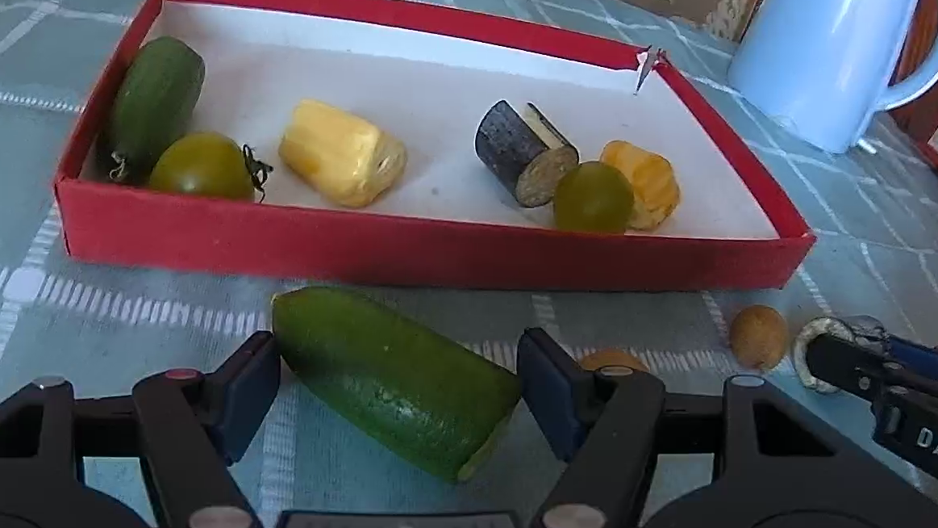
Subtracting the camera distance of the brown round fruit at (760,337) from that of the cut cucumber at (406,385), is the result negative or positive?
negative
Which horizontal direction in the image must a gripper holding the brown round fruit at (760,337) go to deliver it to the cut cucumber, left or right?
left
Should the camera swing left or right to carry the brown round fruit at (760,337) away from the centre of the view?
left
